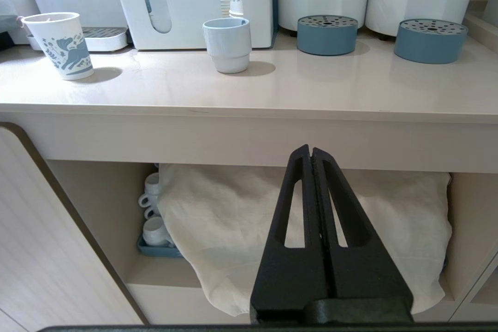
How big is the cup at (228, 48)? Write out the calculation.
Real size ≈ 9.6 cm
Opposite edges: (225, 18), (231, 73)
Size in pixels = sqrt((231 - 225)^2 + (73 - 18)^2) = 55 px
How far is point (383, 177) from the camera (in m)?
0.710
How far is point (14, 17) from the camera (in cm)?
61.0
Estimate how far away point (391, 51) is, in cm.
59.4
